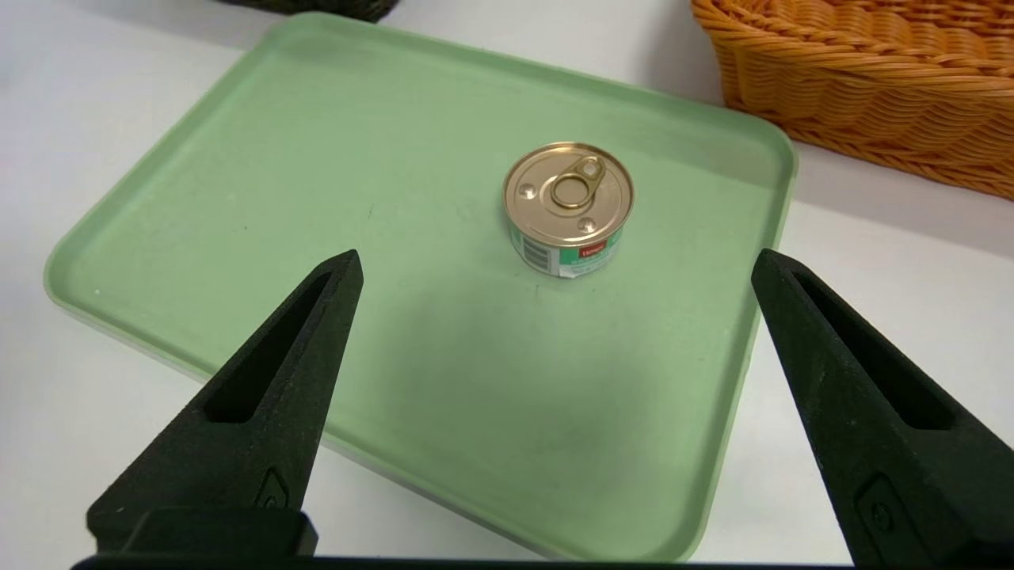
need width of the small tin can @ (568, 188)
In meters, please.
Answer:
The small tin can @ (568, 188) is approximately 0.065 m in width.
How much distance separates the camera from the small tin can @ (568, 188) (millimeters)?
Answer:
The distance from the camera to the small tin can @ (568, 188) is 268 mm.
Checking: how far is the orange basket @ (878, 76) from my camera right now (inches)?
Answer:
In this image, the depth of the orange basket @ (878, 76) is roughly 9.1 in.
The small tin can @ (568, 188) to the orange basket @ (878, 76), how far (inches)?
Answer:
The distance of the small tin can @ (568, 188) from the orange basket @ (878, 76) is about 5.8 in.
